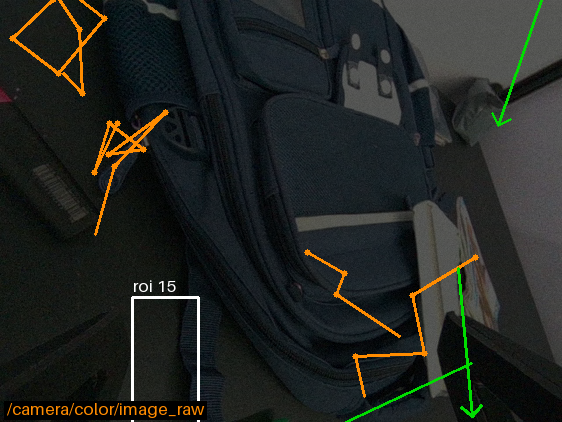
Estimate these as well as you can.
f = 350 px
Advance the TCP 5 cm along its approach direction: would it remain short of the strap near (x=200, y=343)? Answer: Yes.
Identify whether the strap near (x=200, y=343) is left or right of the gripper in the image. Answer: Left.
